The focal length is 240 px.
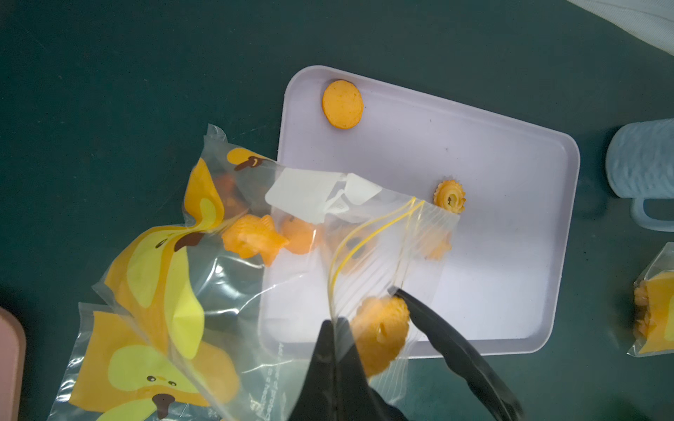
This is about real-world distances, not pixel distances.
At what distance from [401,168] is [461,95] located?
4.26 inches

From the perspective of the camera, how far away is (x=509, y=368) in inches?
12.38

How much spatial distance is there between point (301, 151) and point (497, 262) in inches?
10.70

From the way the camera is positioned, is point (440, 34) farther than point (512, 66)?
No

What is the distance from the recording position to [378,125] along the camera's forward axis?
0.807 feet

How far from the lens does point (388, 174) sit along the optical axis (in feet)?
0.830

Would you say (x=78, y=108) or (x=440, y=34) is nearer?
(x=78, y=108)

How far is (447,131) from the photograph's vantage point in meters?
0.266

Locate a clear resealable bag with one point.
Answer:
(364, 254)

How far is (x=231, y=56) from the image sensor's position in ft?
0.691

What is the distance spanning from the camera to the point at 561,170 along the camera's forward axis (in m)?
0.309

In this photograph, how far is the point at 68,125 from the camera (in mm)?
186

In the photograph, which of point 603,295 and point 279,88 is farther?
point 603,295

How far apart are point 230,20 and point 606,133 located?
490 mm

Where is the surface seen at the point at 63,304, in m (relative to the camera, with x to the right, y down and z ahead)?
(-0.222, 0.078, 0.193)

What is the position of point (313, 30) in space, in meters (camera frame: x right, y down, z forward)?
(-0.019, -0.154, 0.225)

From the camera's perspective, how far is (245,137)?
0.217 meters

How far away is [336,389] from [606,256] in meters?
0.489
